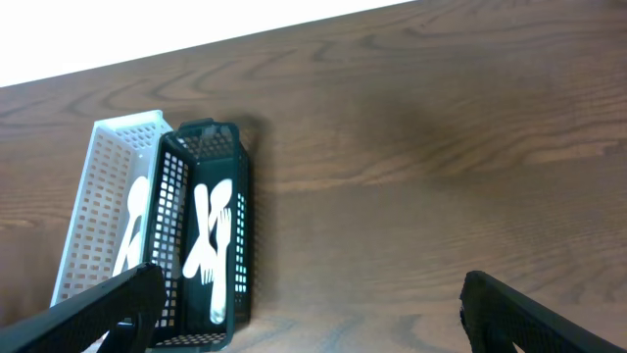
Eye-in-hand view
how much further is the surface at (192,140) than the surface at (391,282) from the cam
Options: 6.8 centimetres | 4.0 centimetres | 2.4 centimetres
6.8 centimetres

how much further is the surface at (575,101) than the surface at (490,284) from the cam
Options: 37.3 centimetres | 127.2 centimetres | 84.5 centimetres | 56.1 centimetres
37.3 centimetres

How far is it from the surface at (391,282) over to the surface at (532,108)?
Options: 46.9 centimetres | 33.0 centimetres
33.0 centimetres

Could you estimate how far the surface at (522,94) is from the camera?
Options: 23.3 centimetres | 47.5 centimetres
47.5 centimetres

What is the distance between the camera and the surface at (532,108)?
Options: 456.1 centimetres | 213.0 centimetres | 46.4 centimetres | 99.4 centimetres
46.4 centimetres

